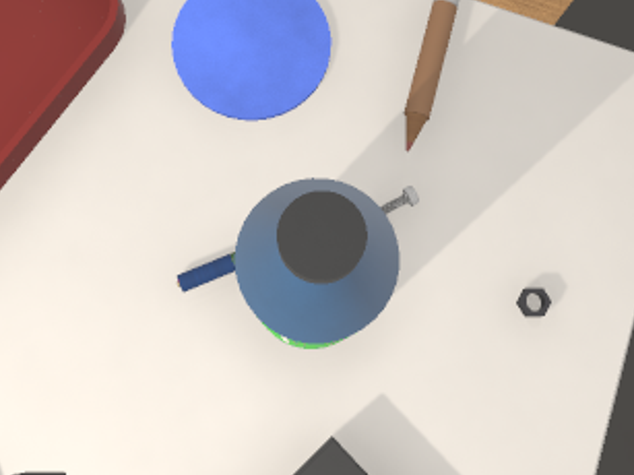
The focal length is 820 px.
1. Range to the bottle at x=317, y=255 in centimetres? Answer in JSON.
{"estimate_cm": 27.0}
2. What depth does the camera see the coaster at x=250, y=44 at in centimetres? Answer in JSON.
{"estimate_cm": 49.0}
3. distance from camera to the bolt at x=401, y=201 in centimetres? Answer in JSON.
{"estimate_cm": 47.3}
4. Please report the distance between the lens and the battery at x=207, y=273. Give it in centimetres. Answer in JSON.
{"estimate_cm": 46.3}
5. Compute the depth of the marker at x=430, y=60 in camera coordinates. Give it in centimetres. Answer in JSON.
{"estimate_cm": 47.9}
6. What's the camera's distance to the nut at x=542, y=296 in centimetres? Answer in JSON.
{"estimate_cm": 46.9}
